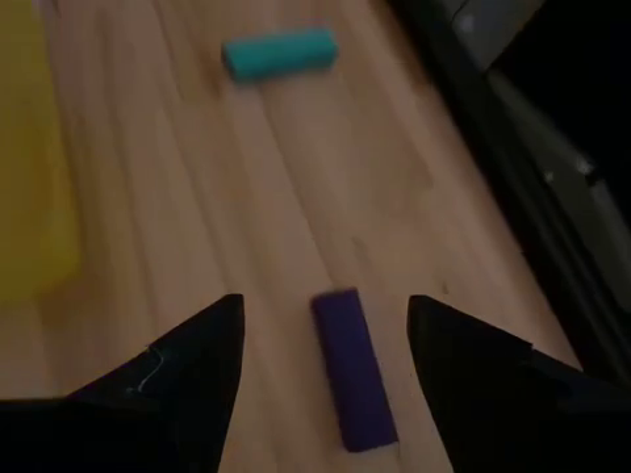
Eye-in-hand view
As viewed by the camera, the purple block at (352, 371) sits, relative to the gripper fingers, on the right.
The vertical direction in the image that takes the gripper away from the cyan block at (279, 53) is down.
the on-screen vertical direction for getting the cyan block at (279, 53) to the purple block at (352, 371) is down
Looking at the gripper, you'd find the cyan block at (279, 53) off to the left in this shot.
